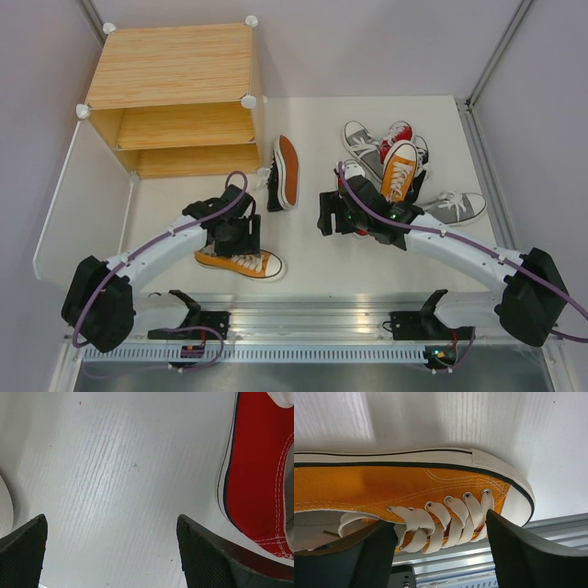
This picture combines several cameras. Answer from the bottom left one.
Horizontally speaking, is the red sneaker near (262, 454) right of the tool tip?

yep

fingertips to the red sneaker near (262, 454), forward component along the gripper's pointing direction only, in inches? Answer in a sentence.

The axial distance from the jaws to the red sneaker near (262, 454) is 2.1 in.

